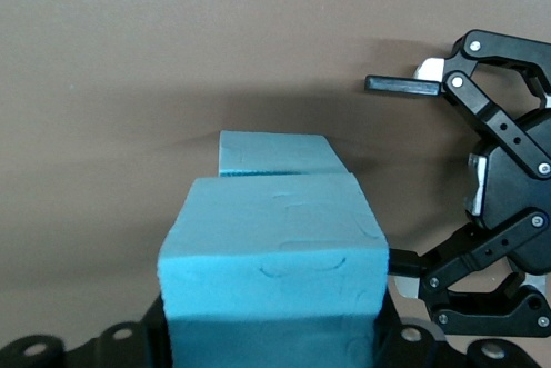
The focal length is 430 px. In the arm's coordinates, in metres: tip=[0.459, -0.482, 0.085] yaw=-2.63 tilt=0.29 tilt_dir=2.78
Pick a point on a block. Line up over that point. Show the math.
Block: pixel (273, 262)
Where the gripper would land: (278, 292)
Error right in the picture ≈ -0.005 m
Error up in the picture ≈ 0.041 m
Picture right, in the arm's axes = (cos(yaw), sin(yaw)) = (cos(-2.63), sin(-2.63)) = (-0.872, -0.490)
Picture up, in the arm's axes = (-sin(yaw), cos(yaw)) = (0.490, -0.872)
Move = error right × picture right + error up × picture up = -0.005 × (-0.872, -0.490) + 0.041 × (0.490, -0.872) = (0.024, -0.033) m
Target = tip + move = (0.459, -0.482) + (0.024, -0.033) = (0.483, -0.515) m
Distance to move = √(0.024² + (-0.033)²) = 0.041 m
Lined up before moving (within 0.02 m)? 0.041 ≥ 0.02, so no
